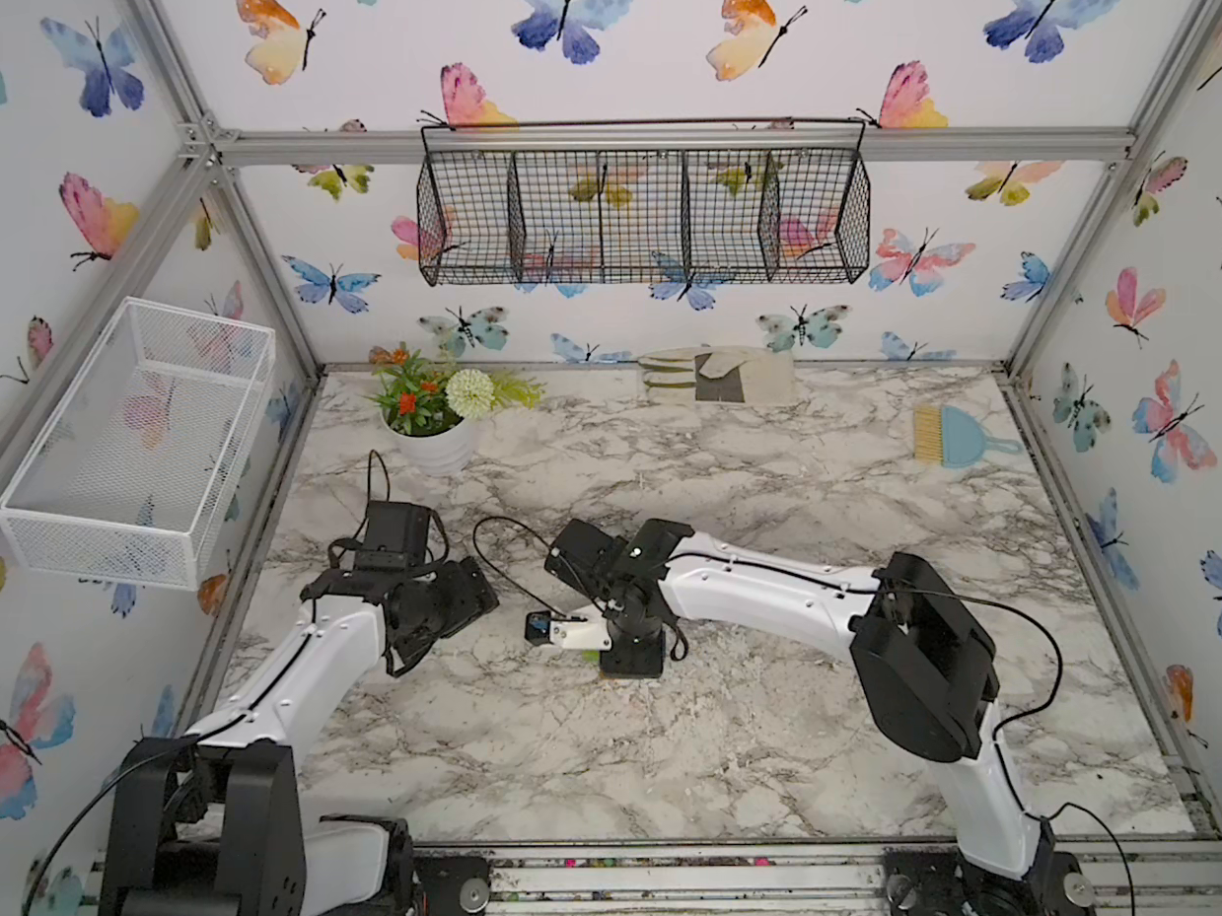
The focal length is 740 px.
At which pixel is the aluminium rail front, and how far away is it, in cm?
(839, 887), 76.5 cm
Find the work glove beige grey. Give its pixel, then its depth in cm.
(752, 375), 122.6 cm
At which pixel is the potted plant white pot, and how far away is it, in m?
(451, 448), 1.047 m
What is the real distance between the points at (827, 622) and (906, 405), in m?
0.744
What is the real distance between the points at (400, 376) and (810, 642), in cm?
65.2
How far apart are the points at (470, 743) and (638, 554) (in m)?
0.374
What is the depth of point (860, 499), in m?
1.076
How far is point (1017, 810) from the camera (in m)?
0.604
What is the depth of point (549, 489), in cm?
109.0
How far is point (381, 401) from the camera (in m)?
1.002
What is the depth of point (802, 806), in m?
0.816
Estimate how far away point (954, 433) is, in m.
1.146
